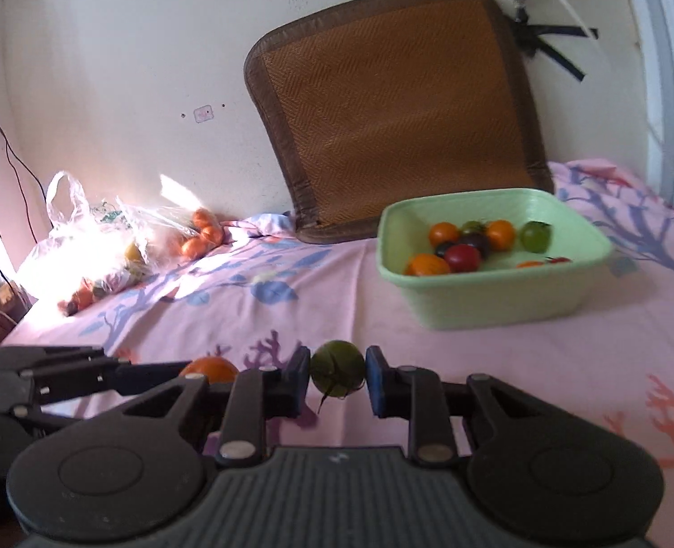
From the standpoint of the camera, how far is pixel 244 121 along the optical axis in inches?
18.19

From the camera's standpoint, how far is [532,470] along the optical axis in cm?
4.6

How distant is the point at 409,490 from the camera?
0.151ft

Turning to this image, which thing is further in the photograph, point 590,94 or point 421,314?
point 590,94

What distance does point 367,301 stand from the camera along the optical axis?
279 mm

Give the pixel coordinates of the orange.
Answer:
[209, 370]

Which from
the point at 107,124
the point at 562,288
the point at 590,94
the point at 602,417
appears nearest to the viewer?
the point at 602,417

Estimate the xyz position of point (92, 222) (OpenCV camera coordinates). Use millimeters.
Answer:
(-396, -84, 433)

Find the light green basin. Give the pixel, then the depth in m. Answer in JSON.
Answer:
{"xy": [492, 297], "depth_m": 0.193}

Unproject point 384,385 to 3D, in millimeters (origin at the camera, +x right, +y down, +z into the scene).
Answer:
(14, 33, 96)

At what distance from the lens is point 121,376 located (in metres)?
0.146

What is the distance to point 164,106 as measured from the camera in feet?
1.499

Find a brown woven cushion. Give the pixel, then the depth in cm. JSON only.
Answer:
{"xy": [398, 117], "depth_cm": 41.4}

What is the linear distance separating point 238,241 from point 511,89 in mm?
471

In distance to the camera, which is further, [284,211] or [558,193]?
[284,211]

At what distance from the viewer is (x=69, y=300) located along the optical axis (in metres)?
0.408

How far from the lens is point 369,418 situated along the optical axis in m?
0.176

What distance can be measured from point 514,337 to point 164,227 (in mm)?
475

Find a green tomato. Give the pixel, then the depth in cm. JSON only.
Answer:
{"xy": [337, 373], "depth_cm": 12.9}

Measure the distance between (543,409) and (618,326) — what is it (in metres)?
0.186

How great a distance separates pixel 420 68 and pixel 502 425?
0.444 m
